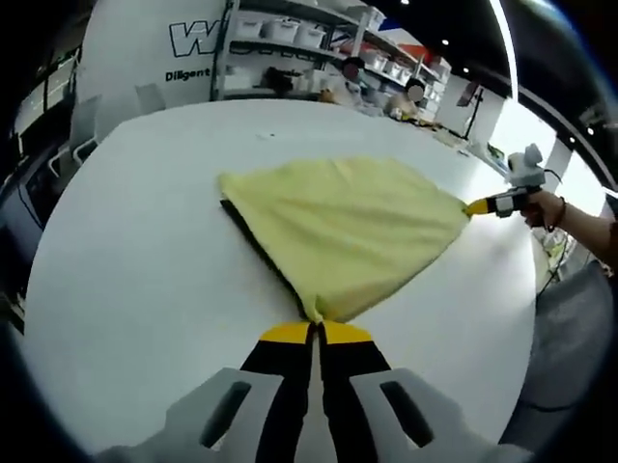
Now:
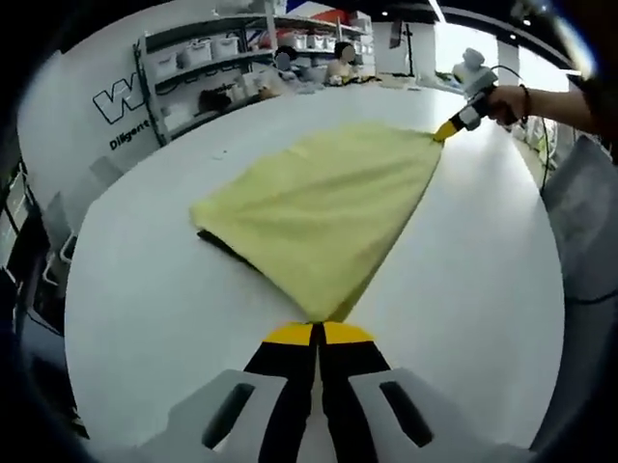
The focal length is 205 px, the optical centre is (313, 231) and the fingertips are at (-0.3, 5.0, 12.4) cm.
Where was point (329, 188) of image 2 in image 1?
[357, 216]
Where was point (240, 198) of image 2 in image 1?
[272, 188]
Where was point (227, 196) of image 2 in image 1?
[259, 180]
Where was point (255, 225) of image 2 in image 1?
[278, 219]
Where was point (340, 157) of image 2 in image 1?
[375, 192]
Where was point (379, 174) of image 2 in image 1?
[405, 222]
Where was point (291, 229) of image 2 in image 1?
[311, 240]
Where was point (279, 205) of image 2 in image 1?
[306, 212]
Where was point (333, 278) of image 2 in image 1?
[336, 297]
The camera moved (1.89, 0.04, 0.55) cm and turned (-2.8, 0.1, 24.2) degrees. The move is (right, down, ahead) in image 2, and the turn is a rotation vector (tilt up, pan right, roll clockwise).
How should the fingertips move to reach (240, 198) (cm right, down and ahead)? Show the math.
In image 1: (272, 188)
Lens distortion: too large to triangulate
Depth ≈ 22.4 cm
Right of the camera ≈ -8.4 cm
Down from the camera ≈ -3.8 cm
Offset = (right, down, depth) − fingertips = (-8.4, -3.8, 22.4) − (-0.3, 5.0, 12.4) = (-8.1, -8.8, 10.0) cm
Between the fingers? no
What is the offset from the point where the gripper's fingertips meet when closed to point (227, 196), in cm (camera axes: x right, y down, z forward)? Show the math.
In image 1: (259, 180)
Lens distortion: too large to triangulate
Depth ≈ 23.4 cm
Right of the camera ≈ -10.6 cm
Down from the camera ≈ -4.3 cm
Offset = (right, down, depth) − fingertips = (-10.6, -4.3, 23.4) − (-0.3, 5.0, 12.4) = (-10.3, -9.3, 11.0) cm
Between the fingers? no
